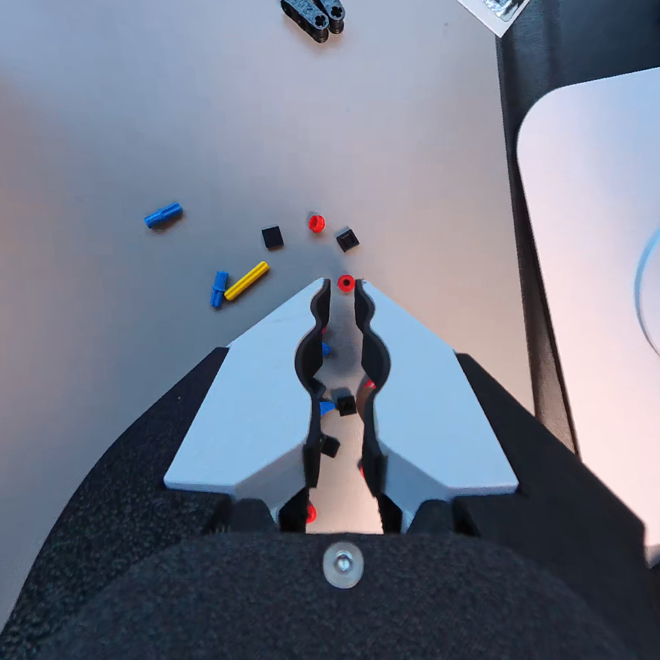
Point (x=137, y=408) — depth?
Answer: Maybe 6.5 inches.
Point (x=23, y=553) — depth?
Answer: Maybe 6.6 inches.
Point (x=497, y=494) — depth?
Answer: Maybe 2.5 inches.
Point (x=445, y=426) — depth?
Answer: Maybe 2.9 inches.
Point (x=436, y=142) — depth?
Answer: Maybe 6.3 inches.
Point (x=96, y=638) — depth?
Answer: Maybe 1.8 inches.
